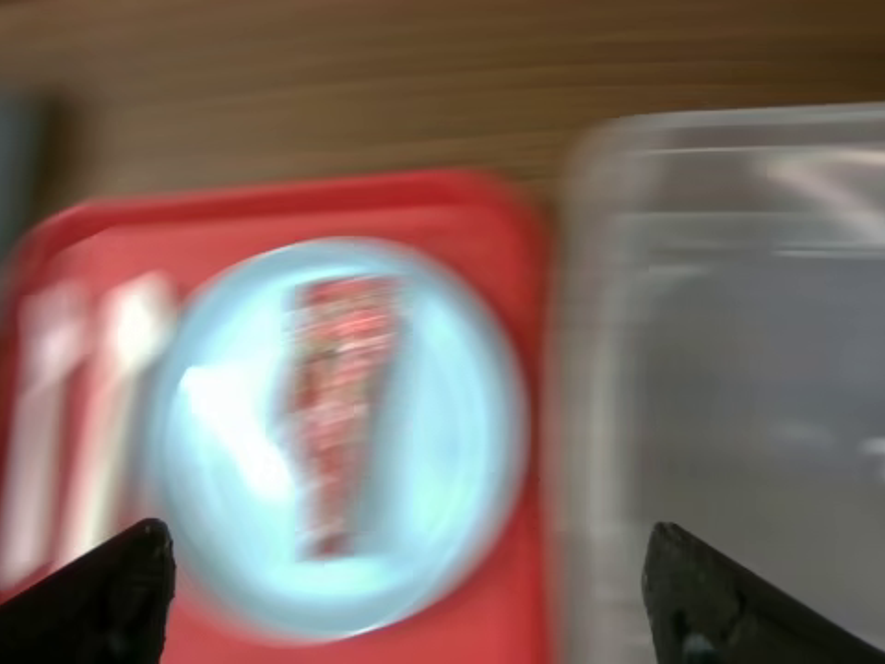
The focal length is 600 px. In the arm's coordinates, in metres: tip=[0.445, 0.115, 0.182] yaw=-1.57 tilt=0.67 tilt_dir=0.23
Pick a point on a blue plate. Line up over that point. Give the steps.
Blue plate: pixel (443, 473)
Spot straight below the gripper: (482, 496)
Gap right in the image: about -0.017 m
Gap up in the image: about 0.010 m
Image right, in the arm's axes = (cos(yaw), sin(yaw)) = (cos(-1.57), sin(-1.57)) = (0.001, -1.000)
Image up, in the arm's axes = (-sin(yaw), cos(yaw)) = (1.000, 0.001)
Move = gap right * image right + gap up * image up = -0.017 * (0.001, -1.000) + 0.010 * (1.000, 0.001) = (0.010, 0.017) m
Goal = tip + move = (0.445, 0.115) + (0.010, 0.017) = (0.455, 0.132) m
Length of the move = sqrt(0.010^2 + 0.017^2) = 0.01972 m
Lined up already (within 0.02 m)? 0.01972 < 0.02, so yes
